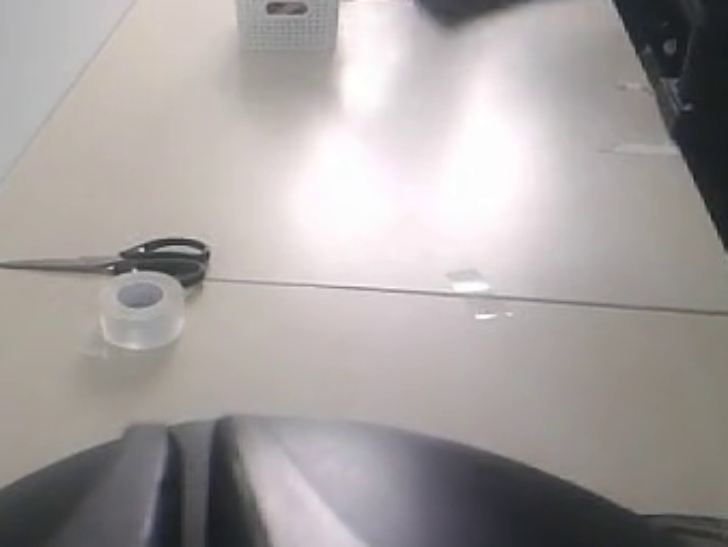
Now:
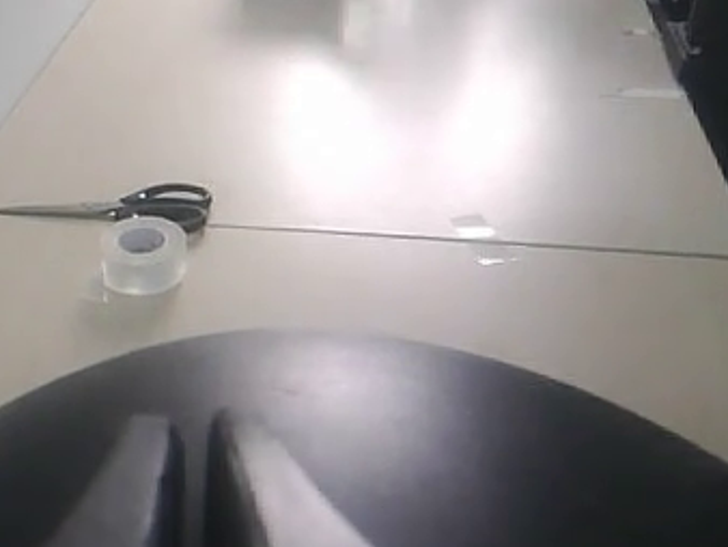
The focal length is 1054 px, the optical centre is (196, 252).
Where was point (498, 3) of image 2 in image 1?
[492, 57]
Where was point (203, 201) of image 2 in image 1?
[201, 255]
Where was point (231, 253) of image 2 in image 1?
[228, 307]
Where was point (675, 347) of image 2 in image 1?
[670, 404]
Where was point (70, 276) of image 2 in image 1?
[68, 331]
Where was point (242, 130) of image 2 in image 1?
[240, 184]
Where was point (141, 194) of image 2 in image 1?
[140, 249]
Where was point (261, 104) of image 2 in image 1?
[259, 159]
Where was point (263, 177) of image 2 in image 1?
[261, 232]
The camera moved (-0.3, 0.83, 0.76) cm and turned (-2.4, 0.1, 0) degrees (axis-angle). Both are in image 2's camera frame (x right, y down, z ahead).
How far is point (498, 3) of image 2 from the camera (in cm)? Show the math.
In image 1: (492, 57)
Lens distortion: small
Without the rotation = (492, 57) rotated by (2.4, -0.1, 0) degrees = (493, 11)
Shift in y = 11 - 3 = 8 px, too small to triangulate
Depth ≈ 127.6 cm
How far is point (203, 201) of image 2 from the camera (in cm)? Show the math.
In image 1: (201, 255)
Lens distortion: small
Without the rotation = (201, 255) rotated by (2.4, -0.1, 0) degrees = (199, 211)
Shift in y = 211 - 201 = 10 px
Pixels from centre = 211 - 252 = -41 px
Depth = (focal length · move down - pixels from centre · move ahead) / shift = (1054 · 0.83 - (-41) · 0.76) / 10 = (874.82 - (-31.16)) / 10 = 905.98 / 10 = 90.6 cm
